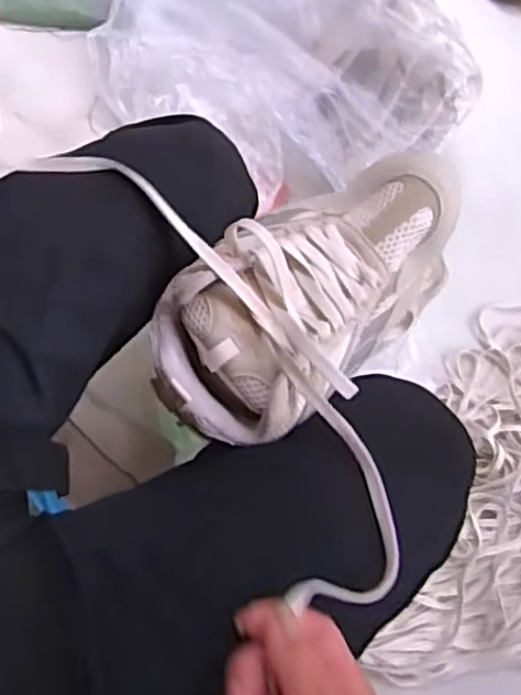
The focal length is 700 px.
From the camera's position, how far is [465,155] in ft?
2.92

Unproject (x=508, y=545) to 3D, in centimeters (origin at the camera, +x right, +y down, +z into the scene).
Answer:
(25.0, 19.8, 74.7)

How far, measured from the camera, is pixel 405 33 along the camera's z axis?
28.70 inches

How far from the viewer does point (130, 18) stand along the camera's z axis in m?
0.77

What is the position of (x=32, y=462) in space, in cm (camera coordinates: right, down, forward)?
(-13.0, 6.4, 39.9)

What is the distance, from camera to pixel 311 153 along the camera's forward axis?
29.81 inches

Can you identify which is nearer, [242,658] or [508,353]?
[242,658]

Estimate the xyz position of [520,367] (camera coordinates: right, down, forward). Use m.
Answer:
(0.305, 0.020, 0.843)

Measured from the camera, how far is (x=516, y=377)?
83.8 centimetres

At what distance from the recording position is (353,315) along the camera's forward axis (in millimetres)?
406

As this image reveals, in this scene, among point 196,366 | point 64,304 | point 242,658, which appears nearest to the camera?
point 242,658

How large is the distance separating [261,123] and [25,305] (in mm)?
462

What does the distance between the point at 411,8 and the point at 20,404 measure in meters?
0.61

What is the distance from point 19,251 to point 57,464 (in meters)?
0.14

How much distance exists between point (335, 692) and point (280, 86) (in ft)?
2.01

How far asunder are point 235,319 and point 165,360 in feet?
0.16

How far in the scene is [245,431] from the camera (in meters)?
0.42

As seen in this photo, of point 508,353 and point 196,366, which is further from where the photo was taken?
point 508,353

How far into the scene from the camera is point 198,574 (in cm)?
36.2

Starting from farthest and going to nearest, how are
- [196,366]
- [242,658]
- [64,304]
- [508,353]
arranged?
[508,353] > [196,366] > [64,304] > [242,658]

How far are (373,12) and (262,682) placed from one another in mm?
653

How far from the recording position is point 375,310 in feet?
1.39
